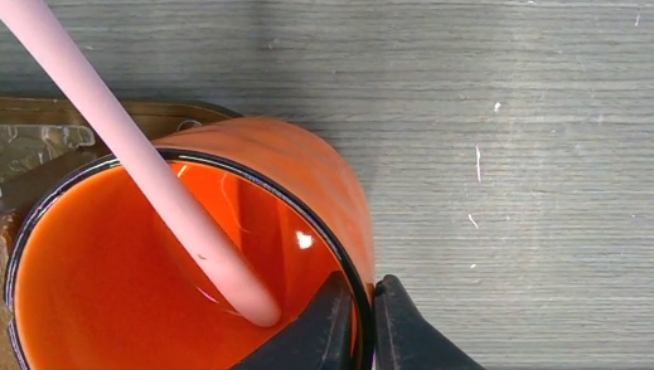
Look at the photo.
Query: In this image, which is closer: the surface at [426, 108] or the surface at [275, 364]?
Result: the surface at [275, 364]
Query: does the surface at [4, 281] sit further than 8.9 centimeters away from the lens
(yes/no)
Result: yes
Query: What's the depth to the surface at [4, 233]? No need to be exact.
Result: ~13 centimeters
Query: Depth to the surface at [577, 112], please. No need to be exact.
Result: ~22 centimeters
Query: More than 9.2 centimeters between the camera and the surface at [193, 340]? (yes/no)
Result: yes
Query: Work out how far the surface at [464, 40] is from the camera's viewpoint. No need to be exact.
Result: ~22 centimeters
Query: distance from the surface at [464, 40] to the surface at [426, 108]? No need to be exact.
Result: ~3 centimeters
